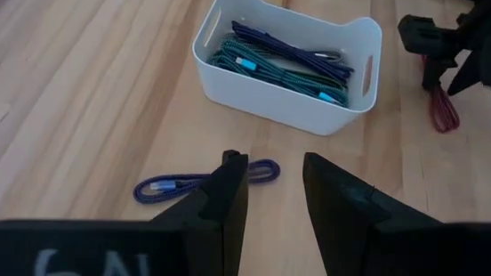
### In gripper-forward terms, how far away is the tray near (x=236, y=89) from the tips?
Roughly 20.1 cm.

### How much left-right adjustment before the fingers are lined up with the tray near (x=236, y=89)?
Left 3.1 cm.

